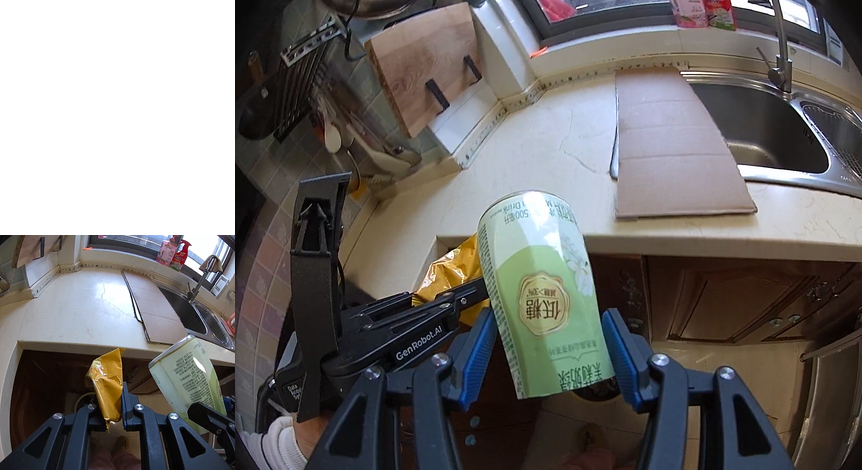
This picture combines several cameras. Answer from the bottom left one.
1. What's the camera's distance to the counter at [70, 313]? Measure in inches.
10.1 inches
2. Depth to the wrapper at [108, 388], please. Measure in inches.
3.5 inches
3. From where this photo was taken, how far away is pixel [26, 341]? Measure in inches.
7.6 inches
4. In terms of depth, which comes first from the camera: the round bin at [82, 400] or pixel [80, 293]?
Pixel [80, 293]
